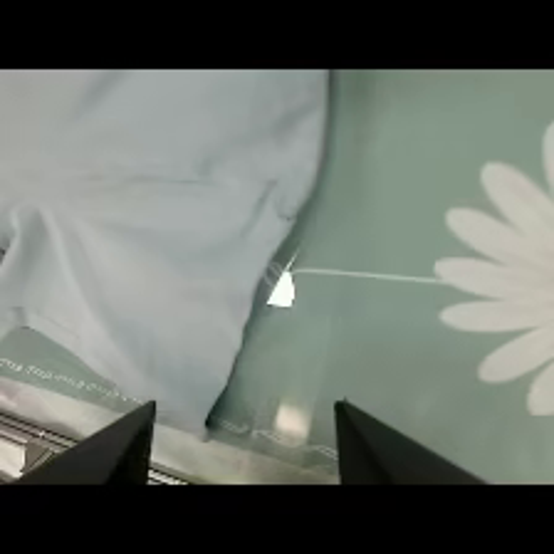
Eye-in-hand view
Along the camera's viewing axis, the spot at pixel (248, 466) is 15.3 inches out.
Of the spot at pixel (211, 377) and the spot at pixel (471, 298), the camera is closer to the spot at pixel (471, 298).
The distance between the lens and the spot at pixel (369, 115) is 8.0 inches.
